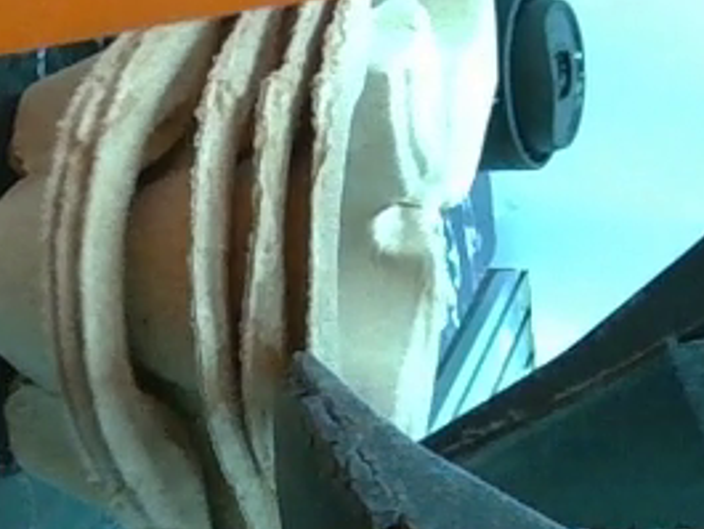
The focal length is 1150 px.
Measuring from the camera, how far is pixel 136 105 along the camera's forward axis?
164 millimetres

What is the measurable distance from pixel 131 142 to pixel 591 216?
58.5 cm

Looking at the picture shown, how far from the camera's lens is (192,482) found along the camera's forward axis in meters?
0.18

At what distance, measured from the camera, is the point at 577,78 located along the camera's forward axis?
579mm

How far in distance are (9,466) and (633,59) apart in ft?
1.75

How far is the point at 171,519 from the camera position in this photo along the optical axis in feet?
0.59

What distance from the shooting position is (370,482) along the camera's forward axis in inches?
3.95

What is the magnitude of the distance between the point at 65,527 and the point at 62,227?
0.10 m

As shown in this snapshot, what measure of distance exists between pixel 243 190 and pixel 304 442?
0.05 metres

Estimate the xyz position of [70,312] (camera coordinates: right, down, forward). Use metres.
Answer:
(-0.041, 0.007, 0.163)

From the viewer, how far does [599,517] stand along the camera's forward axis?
0.19 metres

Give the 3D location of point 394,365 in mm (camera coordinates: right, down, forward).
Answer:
(7, 19, 222)

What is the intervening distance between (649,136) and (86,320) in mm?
575

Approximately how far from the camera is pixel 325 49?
17.2 cm

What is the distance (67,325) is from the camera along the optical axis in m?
0.16

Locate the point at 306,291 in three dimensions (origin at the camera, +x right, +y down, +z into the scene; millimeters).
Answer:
(-7, 4, 165)

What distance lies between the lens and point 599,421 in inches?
7.03

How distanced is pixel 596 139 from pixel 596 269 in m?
0.09
